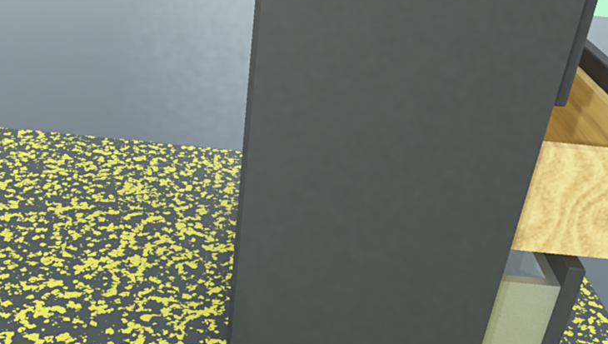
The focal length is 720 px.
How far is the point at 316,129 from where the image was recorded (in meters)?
0.422

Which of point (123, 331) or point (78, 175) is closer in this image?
point (123, 331)

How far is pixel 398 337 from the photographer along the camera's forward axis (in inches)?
19.50

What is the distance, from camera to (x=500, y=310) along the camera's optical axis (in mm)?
500

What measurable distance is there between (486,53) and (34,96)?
7.994 ft

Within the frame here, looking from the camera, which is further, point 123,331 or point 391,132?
point 123,331

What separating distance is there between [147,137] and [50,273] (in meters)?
1.692

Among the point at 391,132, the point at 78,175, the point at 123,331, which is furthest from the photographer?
the point at 78,175

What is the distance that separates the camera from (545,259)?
1.706 ft

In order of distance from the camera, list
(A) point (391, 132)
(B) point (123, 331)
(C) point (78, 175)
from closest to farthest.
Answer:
(A) point (391, 132), (B) point (123, 331), (C) point (78, 175)

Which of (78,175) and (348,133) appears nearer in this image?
(348,133)

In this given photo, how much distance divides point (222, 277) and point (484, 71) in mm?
433

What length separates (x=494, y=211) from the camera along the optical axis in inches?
17.67

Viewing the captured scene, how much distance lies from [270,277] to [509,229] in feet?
0.508

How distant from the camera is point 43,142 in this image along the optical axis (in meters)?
0.981

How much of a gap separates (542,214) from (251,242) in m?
0.186

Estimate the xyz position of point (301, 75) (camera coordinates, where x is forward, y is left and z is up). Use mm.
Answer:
(407, 2, 54)

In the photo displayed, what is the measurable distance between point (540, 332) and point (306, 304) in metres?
0.169

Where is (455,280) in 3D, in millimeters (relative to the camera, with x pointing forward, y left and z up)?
(473, -98, -71)

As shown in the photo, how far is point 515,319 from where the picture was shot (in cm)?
50.4

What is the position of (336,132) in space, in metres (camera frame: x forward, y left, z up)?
(0.423, -0.019, 0.023)

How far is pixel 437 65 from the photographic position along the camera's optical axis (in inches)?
15.93

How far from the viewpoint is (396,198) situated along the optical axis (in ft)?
1.457
